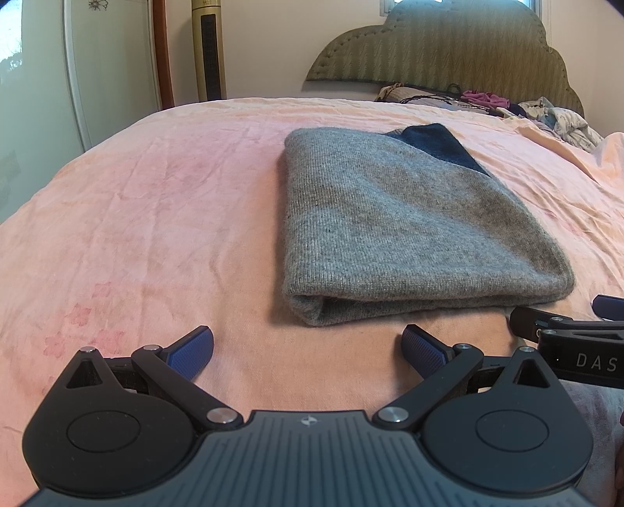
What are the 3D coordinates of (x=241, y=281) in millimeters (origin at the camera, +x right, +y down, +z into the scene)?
(-39, 12, 171)

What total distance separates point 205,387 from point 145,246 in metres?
0.130

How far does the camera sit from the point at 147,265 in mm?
183

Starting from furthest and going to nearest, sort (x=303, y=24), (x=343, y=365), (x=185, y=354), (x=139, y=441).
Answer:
(x=303, y=24) → (x=343, y=365) → (x=185, y=354) → (x=139, y=441)

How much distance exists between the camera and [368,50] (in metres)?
1.162

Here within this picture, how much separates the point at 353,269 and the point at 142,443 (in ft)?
0.368

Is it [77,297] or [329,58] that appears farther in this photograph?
[329,58]

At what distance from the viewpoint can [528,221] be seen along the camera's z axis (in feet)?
0.535

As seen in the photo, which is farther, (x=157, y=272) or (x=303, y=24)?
(x=303, y=24)

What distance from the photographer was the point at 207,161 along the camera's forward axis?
32.6cm

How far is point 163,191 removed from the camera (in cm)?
26.8

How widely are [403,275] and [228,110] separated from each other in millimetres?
583

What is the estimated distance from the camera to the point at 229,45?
1132 mm

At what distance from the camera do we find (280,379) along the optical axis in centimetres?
12.4

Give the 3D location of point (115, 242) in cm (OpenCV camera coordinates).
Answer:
(-15.8, -1.5, 20.4)

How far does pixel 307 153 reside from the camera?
209 mm

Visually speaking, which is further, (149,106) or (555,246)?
(149,106)

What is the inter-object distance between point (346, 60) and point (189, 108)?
97.0cm

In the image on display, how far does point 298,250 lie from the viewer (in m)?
0.144

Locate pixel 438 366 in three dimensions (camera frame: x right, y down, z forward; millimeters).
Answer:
(47, 38, 92)

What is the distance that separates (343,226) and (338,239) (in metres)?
0.012

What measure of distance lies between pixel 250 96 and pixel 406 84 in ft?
2.675

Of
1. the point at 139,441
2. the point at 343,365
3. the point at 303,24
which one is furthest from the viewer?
the point at 303,24
